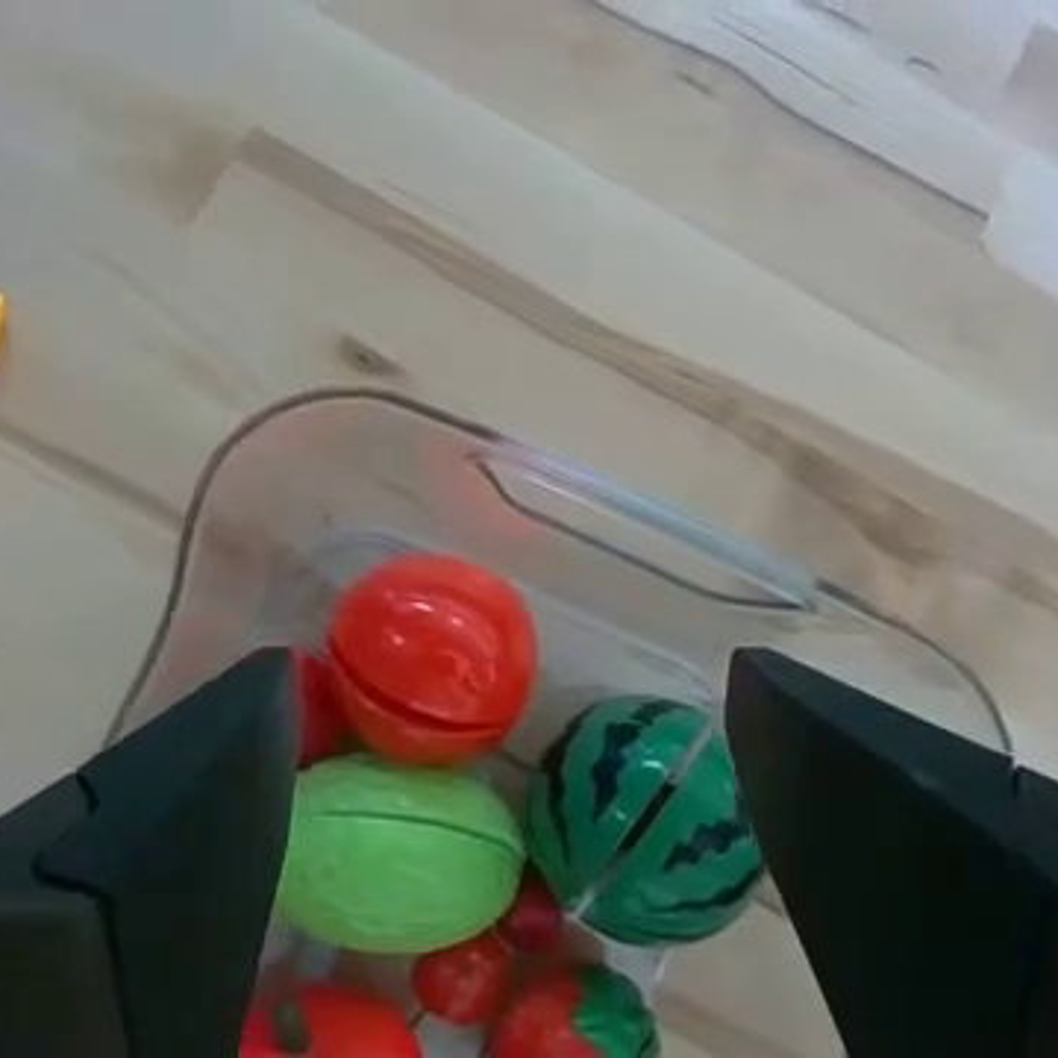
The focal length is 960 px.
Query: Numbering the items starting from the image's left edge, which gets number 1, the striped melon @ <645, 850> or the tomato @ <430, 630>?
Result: The tomato
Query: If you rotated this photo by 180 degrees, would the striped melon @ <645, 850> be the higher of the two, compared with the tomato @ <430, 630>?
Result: Yes
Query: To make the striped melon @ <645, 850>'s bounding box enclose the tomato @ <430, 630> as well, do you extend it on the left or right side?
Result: Left
